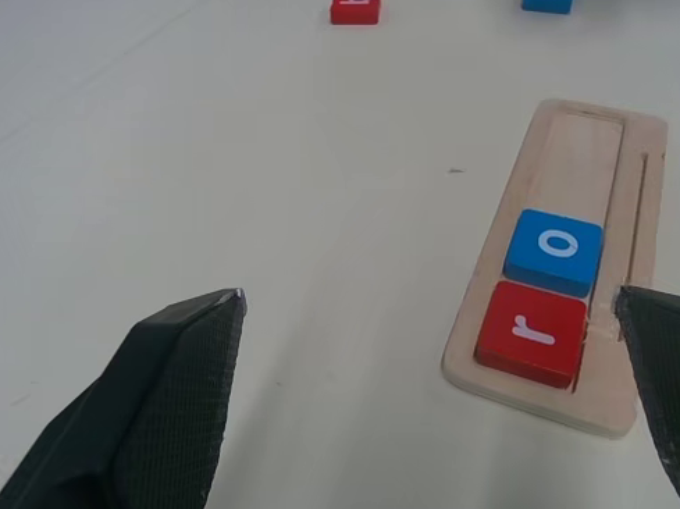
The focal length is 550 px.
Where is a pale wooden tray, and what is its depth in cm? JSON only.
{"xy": [588, 164], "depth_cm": 22.9}
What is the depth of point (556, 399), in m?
0.157
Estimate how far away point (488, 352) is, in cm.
16.4
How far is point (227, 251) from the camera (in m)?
0.209
